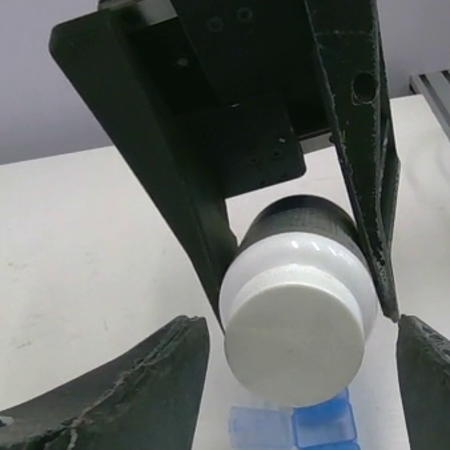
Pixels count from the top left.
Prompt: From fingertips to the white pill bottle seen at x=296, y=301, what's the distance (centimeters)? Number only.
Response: 1.2

